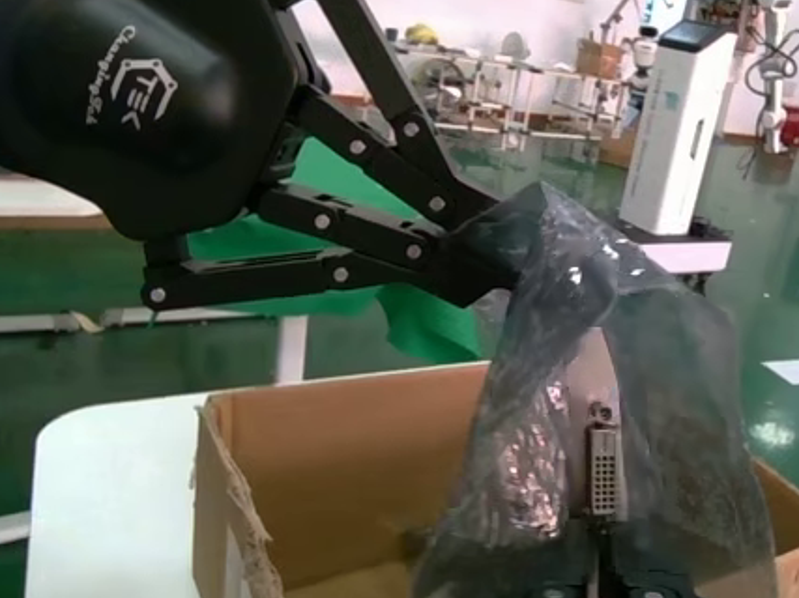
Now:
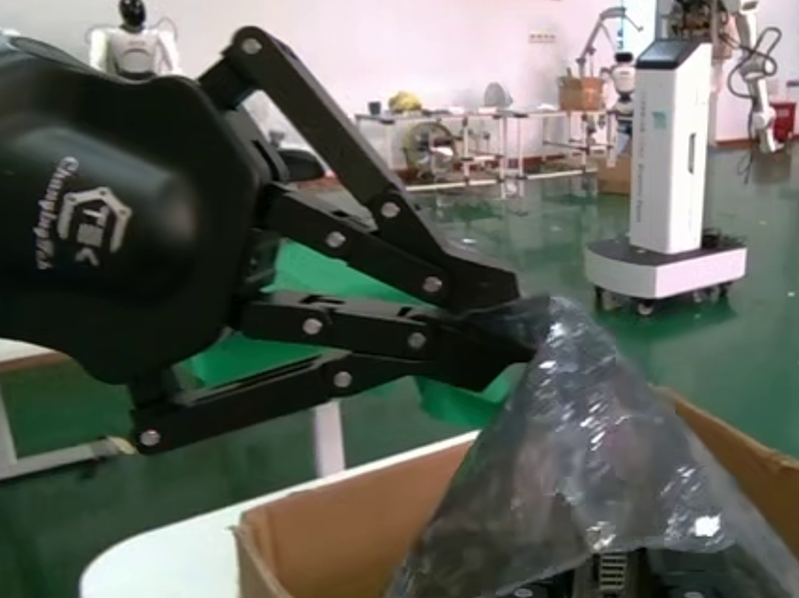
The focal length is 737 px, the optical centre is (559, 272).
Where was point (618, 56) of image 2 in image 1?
[643, 30]
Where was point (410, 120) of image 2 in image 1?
[424, 54]
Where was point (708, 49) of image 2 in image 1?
[732, 39]
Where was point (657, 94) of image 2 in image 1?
[674, 74]
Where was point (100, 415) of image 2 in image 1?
[64, 291]
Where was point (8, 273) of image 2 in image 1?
[57, 121]
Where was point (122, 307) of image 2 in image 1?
[154, 171]
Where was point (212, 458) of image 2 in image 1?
[172, 351]
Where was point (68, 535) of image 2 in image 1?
[18, 399]
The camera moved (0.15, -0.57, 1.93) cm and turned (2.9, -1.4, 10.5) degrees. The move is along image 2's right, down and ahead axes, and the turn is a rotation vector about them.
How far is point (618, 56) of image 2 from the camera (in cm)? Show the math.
In image 1: (643, 30)
Lens distortion: small
Without the rotation = (643, 30) rotated by (-2.9, 1.4, -10.5) degrees = (618, 57)
Disparity in y = 57 - 56 = 1 px, too small to triangulate
Depth ≈ 612.2 cm
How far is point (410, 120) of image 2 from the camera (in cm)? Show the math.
In image 1: (424, 54)
Lens distortion: small
Without the rotation = (424, 54) rotated by (-2.9, 1.4, -10.5) degrees = (411, 121)
Disparity in x = 411 - 410 = 1 px, too small to triangulate
Depth ≈ 526.3 cm
